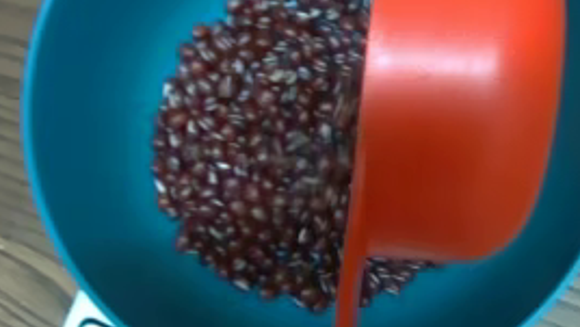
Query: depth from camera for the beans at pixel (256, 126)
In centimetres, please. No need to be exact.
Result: 25 centimetres
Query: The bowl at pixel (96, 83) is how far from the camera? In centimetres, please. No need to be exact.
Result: 23 centimetres
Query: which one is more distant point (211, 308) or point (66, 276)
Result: point (66, 276)
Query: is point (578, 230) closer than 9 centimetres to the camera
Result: no
